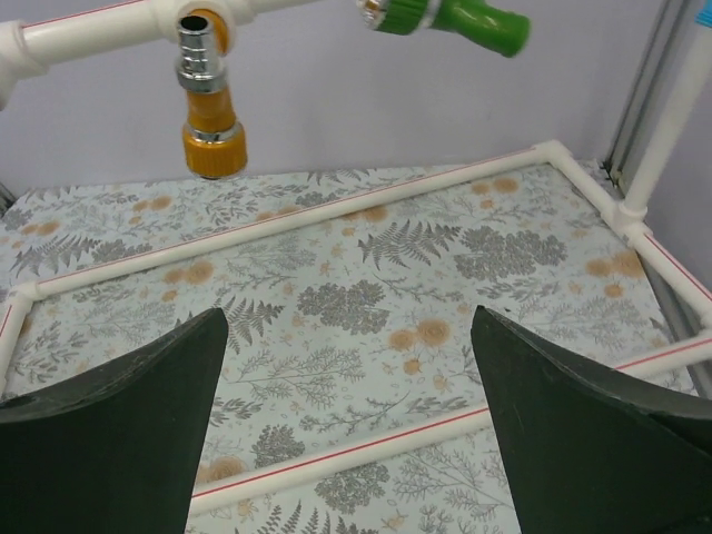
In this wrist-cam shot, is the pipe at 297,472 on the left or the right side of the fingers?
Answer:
Left.
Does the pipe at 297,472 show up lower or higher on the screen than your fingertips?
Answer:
Lower.
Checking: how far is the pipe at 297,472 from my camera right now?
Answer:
45.0 centimetres.
